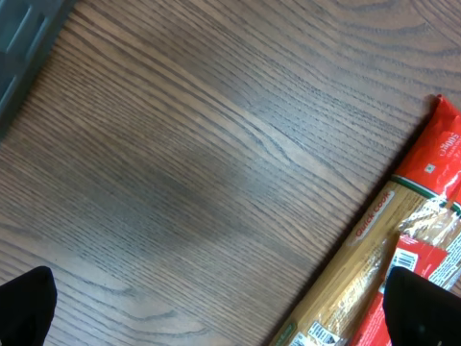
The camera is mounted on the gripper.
What lateral offset separates the red packet from the gripper's fingertips in mm?
=> 136 mm right
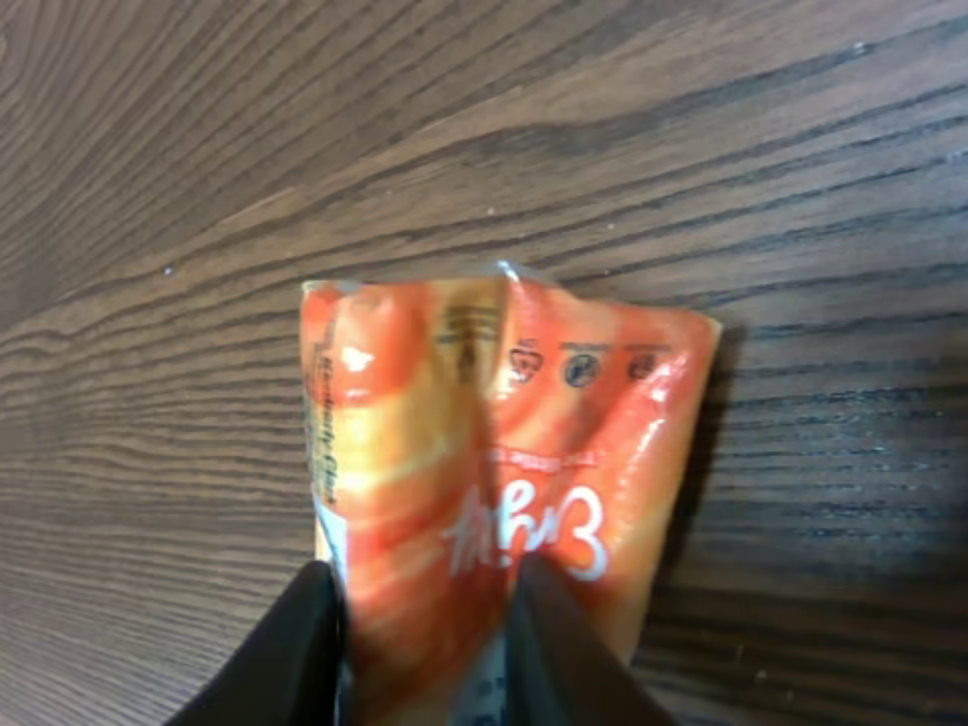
What lateral offset separates the pasta package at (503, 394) from the gripper's fingertips in mm?
=> 12 mm right
